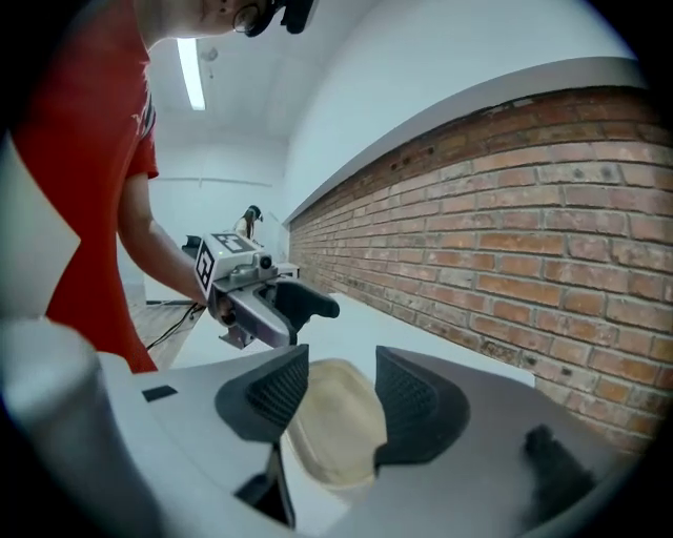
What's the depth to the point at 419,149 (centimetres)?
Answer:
Around 52.4cm.
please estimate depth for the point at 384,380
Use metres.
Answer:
Roughly 0.087m.
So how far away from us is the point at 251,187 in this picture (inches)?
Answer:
That's 95.6in.
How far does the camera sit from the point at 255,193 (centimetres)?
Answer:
It's 247.1cm away.
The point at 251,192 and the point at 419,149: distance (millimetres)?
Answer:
That's roughly 2812mm.
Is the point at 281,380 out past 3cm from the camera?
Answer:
Yes.
